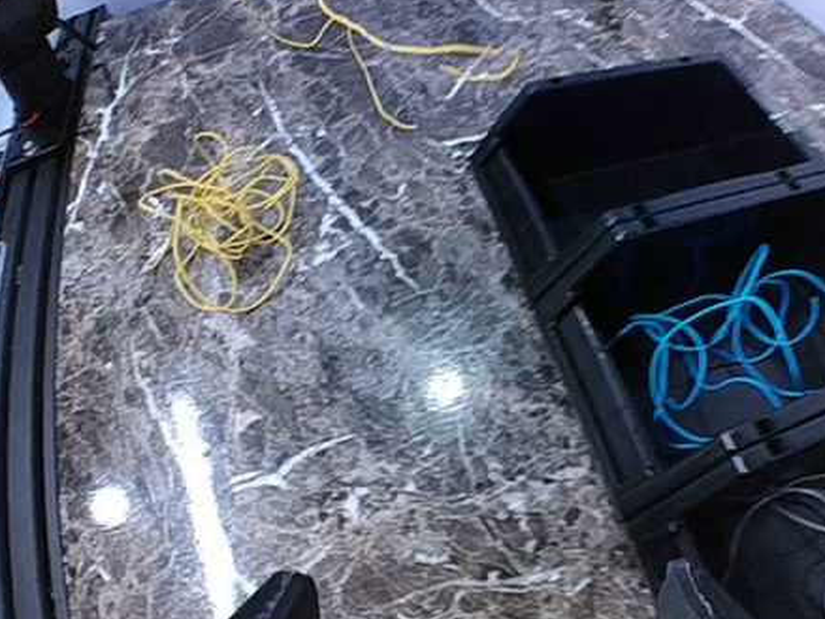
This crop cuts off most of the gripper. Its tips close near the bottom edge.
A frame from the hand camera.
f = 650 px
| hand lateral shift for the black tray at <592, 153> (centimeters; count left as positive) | -7 |
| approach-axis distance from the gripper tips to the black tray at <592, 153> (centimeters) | 35 |
